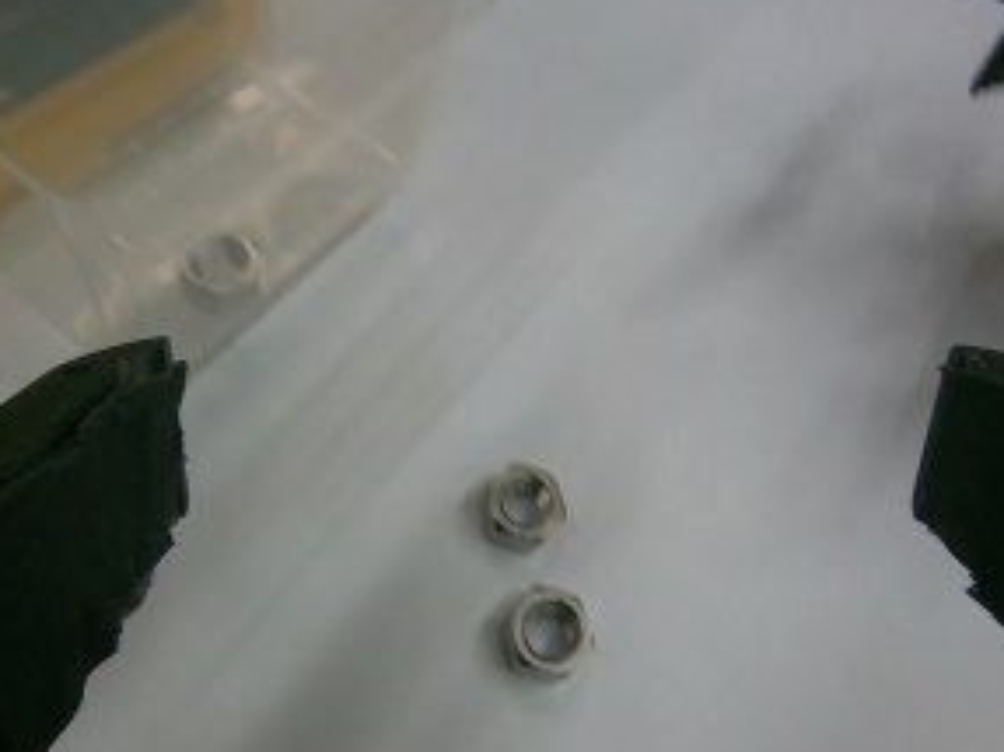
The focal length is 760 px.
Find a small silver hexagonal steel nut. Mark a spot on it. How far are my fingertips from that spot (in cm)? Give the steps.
Where the fingertips would meet: pixel (544, 393), depth ~ 11.4 cm
Small silver hexagonal steel nut: pixel (522, 498), depth ~ 21.5 cm
Forward = object depth - fingertip depth = 21.5 - 11.4 = 10.1 cm
Right of the fingertips ~ 0.3 cm
Down from the fingertips ~ 3.6 cm
Straight-line distance = sqrt(forward**2 + right**2 + down**2) = sqrt(10.1**2 + 0.3**2 + 3.6**2) = 10.7 cm
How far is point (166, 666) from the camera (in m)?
0.183
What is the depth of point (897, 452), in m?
0.249
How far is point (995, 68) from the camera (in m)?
0.206
